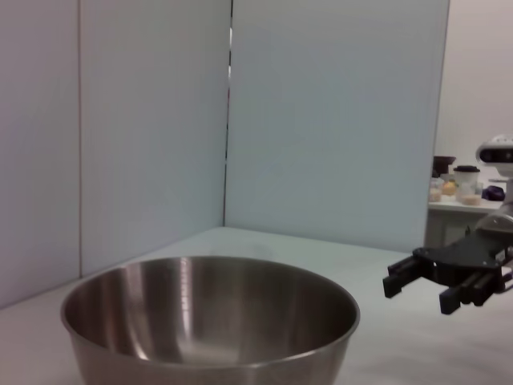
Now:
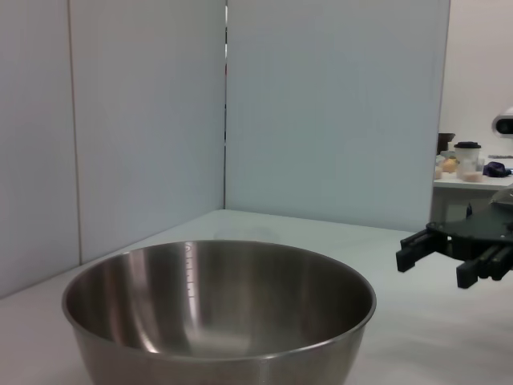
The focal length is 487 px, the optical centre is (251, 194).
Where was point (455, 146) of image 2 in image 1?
[455, 169]
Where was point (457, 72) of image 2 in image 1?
[457, 97]
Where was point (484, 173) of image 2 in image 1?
[483, 197]
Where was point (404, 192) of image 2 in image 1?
[398, 213]
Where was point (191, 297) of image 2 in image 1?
[185, 310]
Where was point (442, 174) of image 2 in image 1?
[441, 197]
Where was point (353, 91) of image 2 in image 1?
[350, 115]
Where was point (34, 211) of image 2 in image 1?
[38, 224]
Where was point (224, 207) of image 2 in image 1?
[223, 224]
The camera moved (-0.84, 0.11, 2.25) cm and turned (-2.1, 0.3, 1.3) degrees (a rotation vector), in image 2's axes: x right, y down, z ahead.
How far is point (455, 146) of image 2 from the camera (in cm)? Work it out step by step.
Same point in image 1: (455, 169)
Lens distortion: small
Without the rotation = (455, 169) rotated by (2.1, -0.3, -1.3) degrees = (452, 147)
Parallax in x = 452 - 455 = -3 px, too small to triangulate
Depth by eye ≈ 202.3 cm
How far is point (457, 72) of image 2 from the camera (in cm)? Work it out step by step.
Same point in image 1: (457, 97)
Lens distortion: small
Without the rotation = (457, 97) rotated by (2.1, -0.3, -1.3) degrees = (453, 74)
Parallax in x = 453 - 457 = -4 px, too small to triangulate
Depth by eye ≈ 270.9 cm
